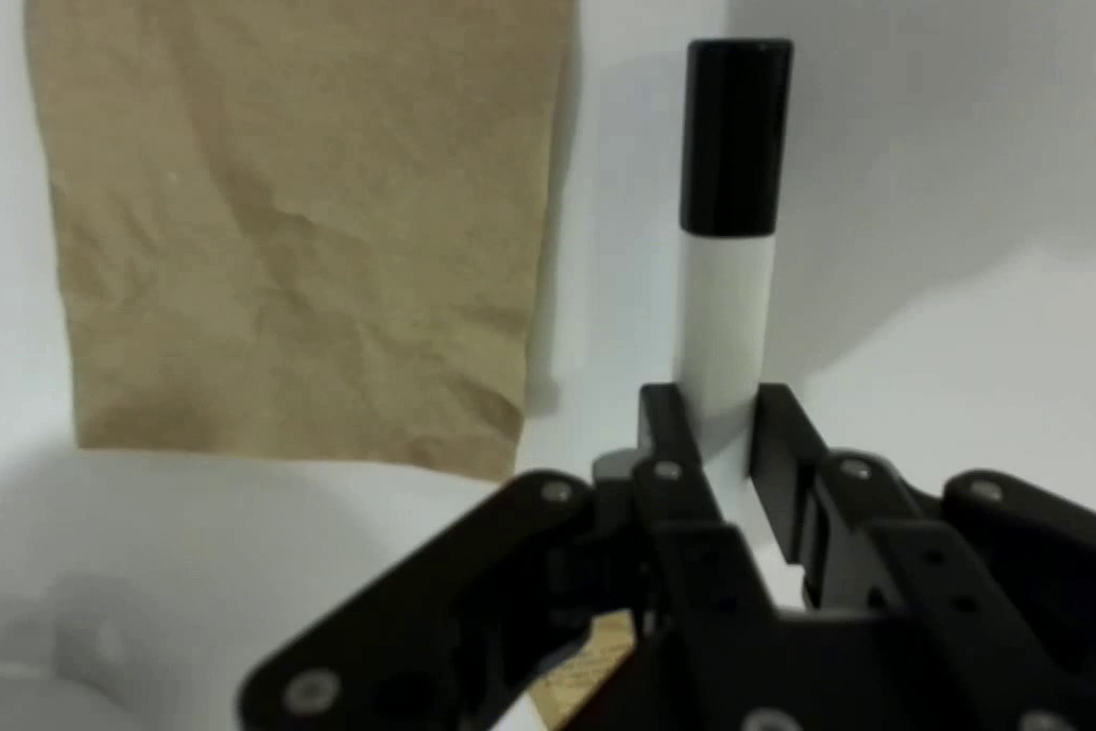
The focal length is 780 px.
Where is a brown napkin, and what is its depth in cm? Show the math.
Location: (311, 210)
Edges: (53, 223), (546, 223)
Size in the image = 546 - 53 = 493 px
Real size ≈ 10.1 cm
Distance = focal length · real size / size in the image = 780 · 10.1 / 493 = 16.0 cm
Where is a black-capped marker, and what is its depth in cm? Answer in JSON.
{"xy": [733, 157], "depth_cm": 13.8}
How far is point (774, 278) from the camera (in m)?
0.18
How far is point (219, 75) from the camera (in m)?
0.15
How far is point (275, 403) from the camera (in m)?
0.18
